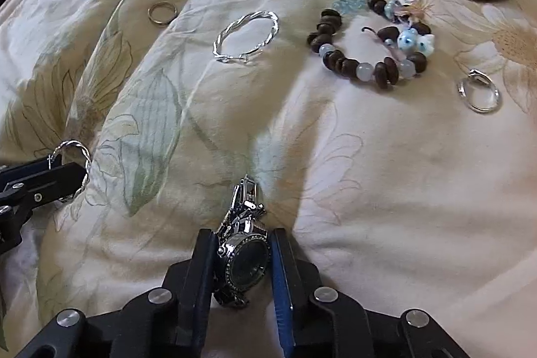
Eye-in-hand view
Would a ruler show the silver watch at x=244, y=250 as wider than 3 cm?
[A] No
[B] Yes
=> [A]
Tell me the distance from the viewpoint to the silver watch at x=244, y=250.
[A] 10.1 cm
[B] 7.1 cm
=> [A]
